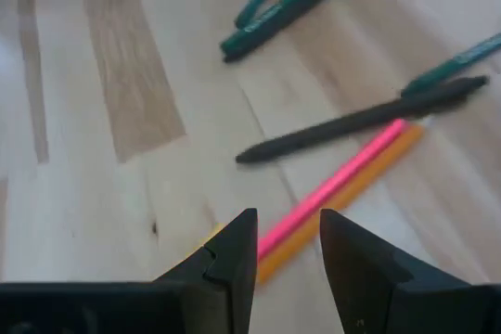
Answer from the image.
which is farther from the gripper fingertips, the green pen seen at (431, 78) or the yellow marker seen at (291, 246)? green pen
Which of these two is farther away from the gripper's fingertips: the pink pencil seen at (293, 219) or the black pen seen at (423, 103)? black pen
